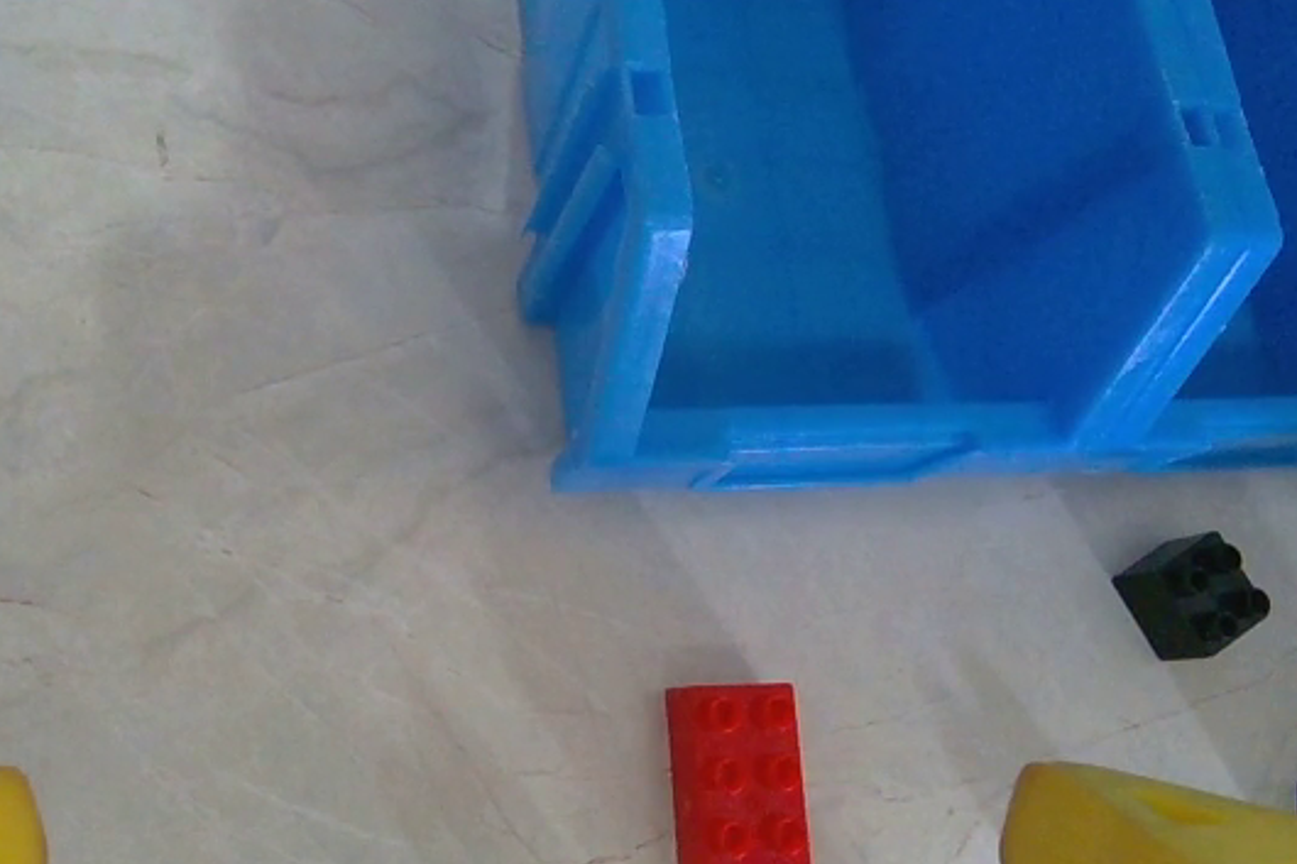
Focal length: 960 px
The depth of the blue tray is 25.2 centimetres.
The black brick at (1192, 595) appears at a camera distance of 30.7 centimetres.
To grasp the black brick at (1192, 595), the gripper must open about 3.6 centimetres.
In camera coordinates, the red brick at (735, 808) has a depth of 25.7 centimetres.
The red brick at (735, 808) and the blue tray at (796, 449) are 9.8 centimetres apart.
